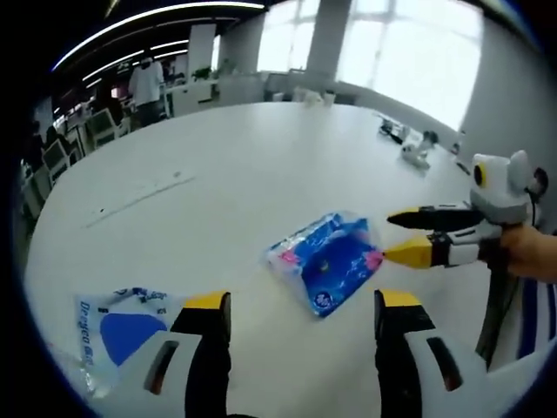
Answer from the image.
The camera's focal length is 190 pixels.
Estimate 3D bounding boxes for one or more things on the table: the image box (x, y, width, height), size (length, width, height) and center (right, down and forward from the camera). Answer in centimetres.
1. blue plastic package: [265, 212, 118, 105]; [16.4, 10.9, 4.1]; [7.6, 4.8, 22.0] cm

